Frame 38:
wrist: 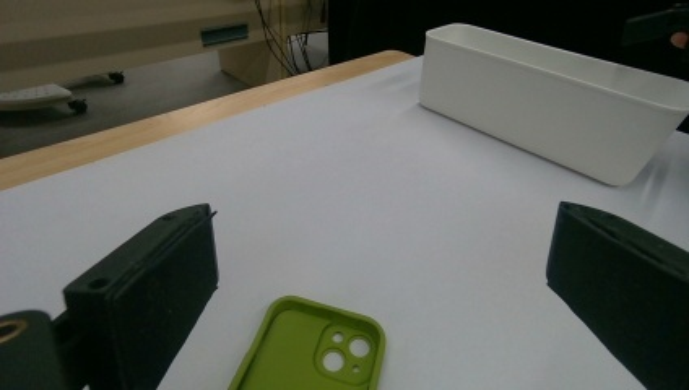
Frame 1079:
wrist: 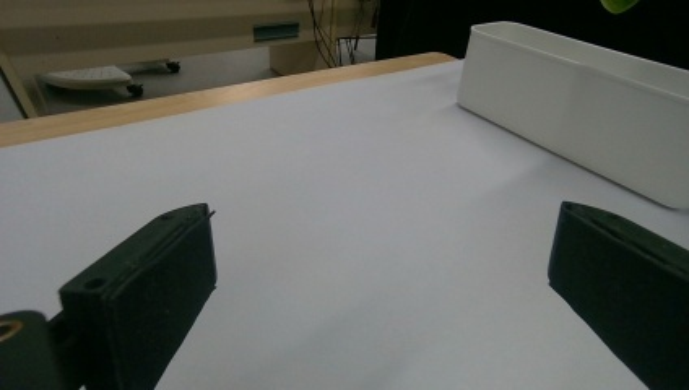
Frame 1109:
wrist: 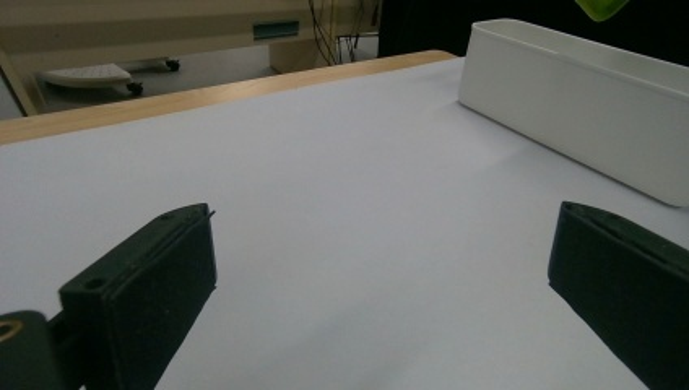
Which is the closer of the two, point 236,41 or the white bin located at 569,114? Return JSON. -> {"result": "white bin located at 569,114"}
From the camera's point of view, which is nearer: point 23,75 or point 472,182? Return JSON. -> {"result": "point 472,182"}
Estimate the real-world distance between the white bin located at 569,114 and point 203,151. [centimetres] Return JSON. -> {"result_cm": 35.8}
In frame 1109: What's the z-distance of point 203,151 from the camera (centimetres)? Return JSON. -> {"result_cm": 32.2}
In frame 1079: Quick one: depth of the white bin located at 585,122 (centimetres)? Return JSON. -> {"result_cm": 34.3}
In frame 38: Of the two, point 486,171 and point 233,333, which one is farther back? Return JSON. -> {"result": "point 486,171"}
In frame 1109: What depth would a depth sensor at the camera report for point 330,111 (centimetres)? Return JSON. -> {"result_cm": 41.0}
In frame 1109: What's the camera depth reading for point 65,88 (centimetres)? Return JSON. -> {"result_cm": 167.3}
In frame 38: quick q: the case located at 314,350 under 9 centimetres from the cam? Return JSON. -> {"result": false}
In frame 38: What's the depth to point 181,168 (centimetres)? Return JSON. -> {"result_cm": 34.4}
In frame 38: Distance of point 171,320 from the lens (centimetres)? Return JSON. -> {"result_cm": 7.0}
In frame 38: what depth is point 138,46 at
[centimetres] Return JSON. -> {"result_cm": 126.1}
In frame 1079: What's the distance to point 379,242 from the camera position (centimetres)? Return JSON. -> {"result_cm": 25.8}
